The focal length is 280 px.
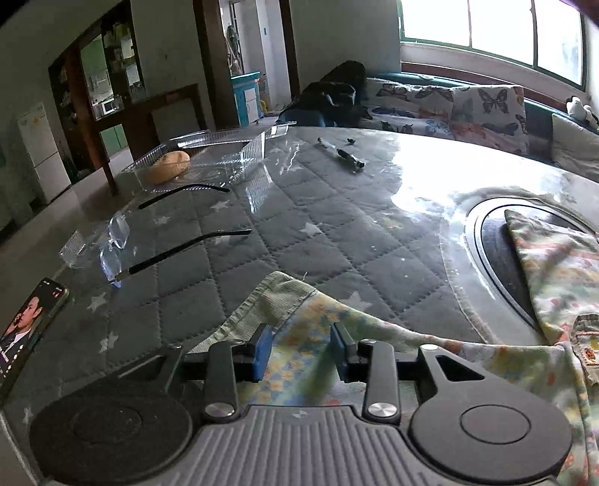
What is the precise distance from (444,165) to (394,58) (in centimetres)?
178.5

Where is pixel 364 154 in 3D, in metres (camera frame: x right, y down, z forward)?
(0.099, -0.170, 0.404)

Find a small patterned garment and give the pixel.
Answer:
(542,269)

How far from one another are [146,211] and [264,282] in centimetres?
23.9

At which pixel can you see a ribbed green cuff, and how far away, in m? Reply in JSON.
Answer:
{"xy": [277, 292], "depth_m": 0.197}

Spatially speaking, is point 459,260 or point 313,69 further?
point 313,69

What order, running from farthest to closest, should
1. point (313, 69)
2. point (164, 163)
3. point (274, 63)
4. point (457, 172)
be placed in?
point (274, 63) > point (313, 69) > point (164, 163) > point (457, 172)

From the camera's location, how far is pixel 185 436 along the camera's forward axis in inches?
1.85

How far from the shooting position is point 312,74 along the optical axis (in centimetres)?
173.7

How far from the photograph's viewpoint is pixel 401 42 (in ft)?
5.843

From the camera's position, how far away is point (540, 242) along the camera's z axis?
0.216 m

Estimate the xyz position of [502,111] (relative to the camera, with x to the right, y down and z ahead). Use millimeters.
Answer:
(1304, -979, 1240)

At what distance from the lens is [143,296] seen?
21.6 centimetres

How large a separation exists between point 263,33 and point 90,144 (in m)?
2.967

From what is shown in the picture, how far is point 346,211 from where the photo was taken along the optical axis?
282mm

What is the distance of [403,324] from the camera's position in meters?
0.175

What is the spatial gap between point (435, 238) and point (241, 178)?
0.266 m

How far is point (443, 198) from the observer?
29.2 cm

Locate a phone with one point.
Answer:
[26,329]

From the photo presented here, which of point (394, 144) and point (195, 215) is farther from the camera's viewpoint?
point (394, 144)

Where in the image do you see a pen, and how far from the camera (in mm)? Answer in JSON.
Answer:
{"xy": [347, 155], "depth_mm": 375}
